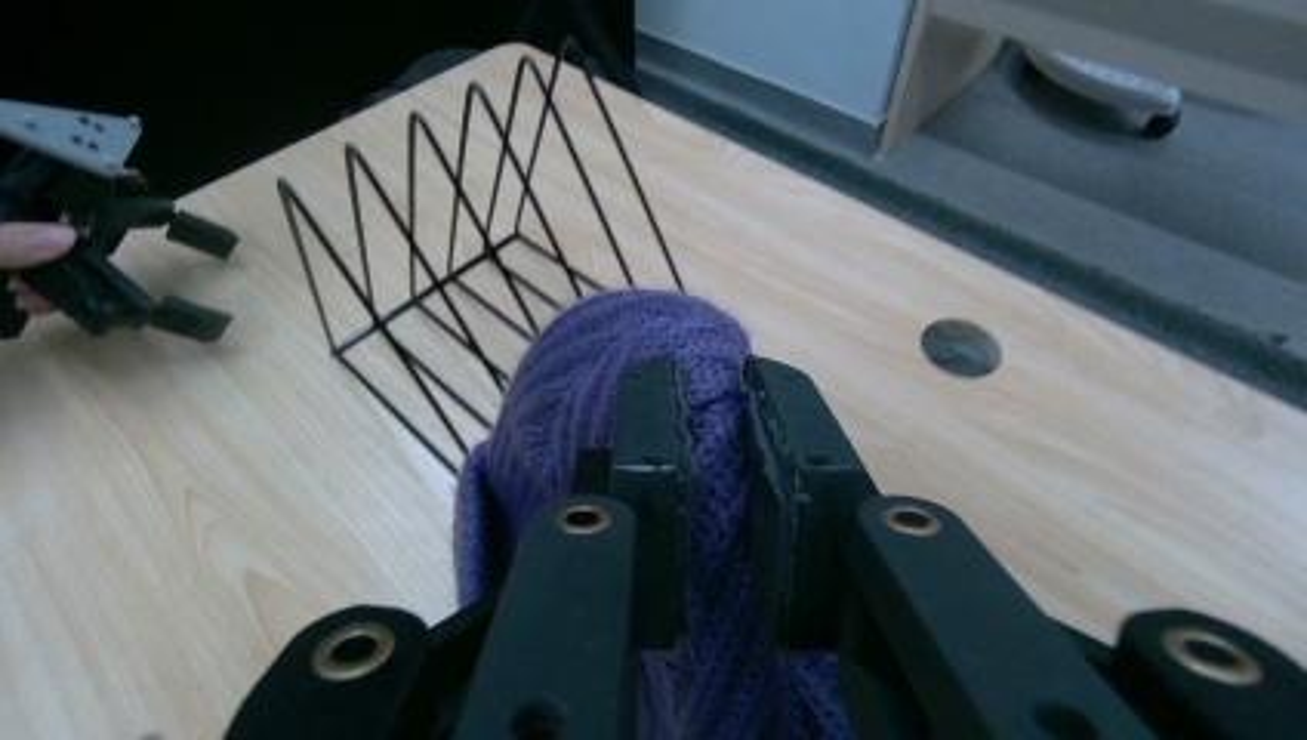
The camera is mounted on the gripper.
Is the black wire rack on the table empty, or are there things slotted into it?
The wire rack looks empty.
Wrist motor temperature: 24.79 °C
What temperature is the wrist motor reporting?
The wrist motor is reporting 24.79 °C.
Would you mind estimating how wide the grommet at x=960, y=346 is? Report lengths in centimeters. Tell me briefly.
About 4.8 cm.
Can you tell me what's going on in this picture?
A black gripper is holding a purple knitted fabric item over a light wooden table with a black wire rack on it, while a hand holds another gripper at the left.
